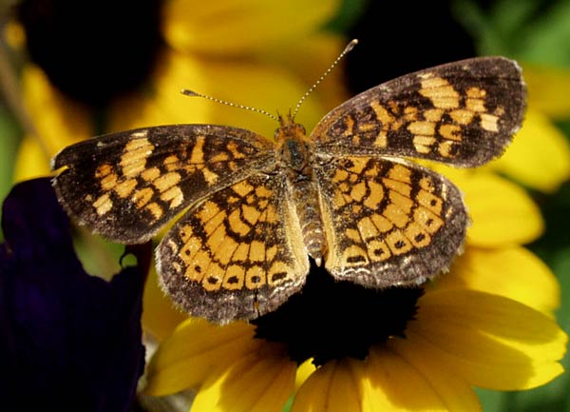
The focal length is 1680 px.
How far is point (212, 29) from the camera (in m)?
0.16
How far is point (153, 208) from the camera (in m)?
0.12
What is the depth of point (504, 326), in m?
0.12
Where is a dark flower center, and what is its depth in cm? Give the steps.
Position in the image: (337, 318)
Endpoints: (256, 331), (415, 306)
Span in the image = sqrt((415 - 256)^2 + (331 - 306)^2) = 161 px
True span: about 1.2 cm
Depth = focal length * true span / span in the image = 1680 * 1.2 / 161 = 12.5 cm
